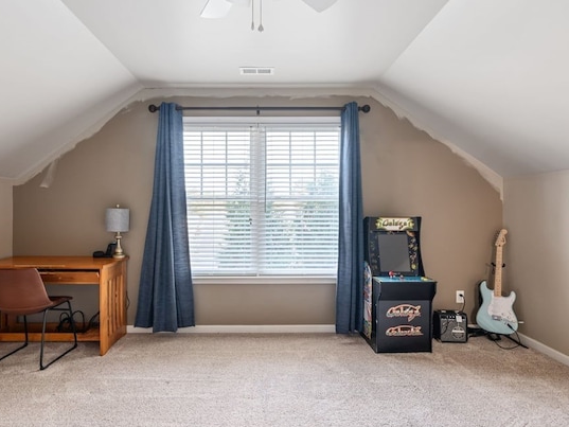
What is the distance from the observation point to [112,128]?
3.83 metres

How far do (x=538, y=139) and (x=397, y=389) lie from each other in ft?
7.25

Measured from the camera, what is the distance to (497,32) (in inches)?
92.0

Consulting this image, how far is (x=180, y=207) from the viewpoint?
12.3ft

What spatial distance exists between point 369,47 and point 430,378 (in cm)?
259

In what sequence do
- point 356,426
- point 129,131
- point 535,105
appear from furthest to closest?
1. point 129,131
2. point 535,105
3. point 356,426

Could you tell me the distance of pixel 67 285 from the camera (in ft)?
12.5

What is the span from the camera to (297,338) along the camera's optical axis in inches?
148

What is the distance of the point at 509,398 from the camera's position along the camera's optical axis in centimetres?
261

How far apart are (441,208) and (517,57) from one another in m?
1.83

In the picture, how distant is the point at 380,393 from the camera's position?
267 cm

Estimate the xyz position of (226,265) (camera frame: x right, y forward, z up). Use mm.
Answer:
(-610, 3919, -541)

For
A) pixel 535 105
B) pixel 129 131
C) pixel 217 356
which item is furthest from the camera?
pixel 129 131

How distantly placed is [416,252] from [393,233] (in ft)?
0.92

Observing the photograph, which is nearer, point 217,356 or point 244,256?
point 217,356

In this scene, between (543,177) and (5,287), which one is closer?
(5,287)

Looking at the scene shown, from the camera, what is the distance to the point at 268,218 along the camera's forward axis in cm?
396

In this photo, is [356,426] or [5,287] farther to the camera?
[5,287]

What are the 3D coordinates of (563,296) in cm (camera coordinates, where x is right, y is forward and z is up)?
(232, 331, -69)

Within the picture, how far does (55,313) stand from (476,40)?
4.29 m

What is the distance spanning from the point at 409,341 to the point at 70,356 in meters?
2.95

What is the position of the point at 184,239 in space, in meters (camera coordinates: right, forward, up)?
(-1.00, 3.76, -0.27)

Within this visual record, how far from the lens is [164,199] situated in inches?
146
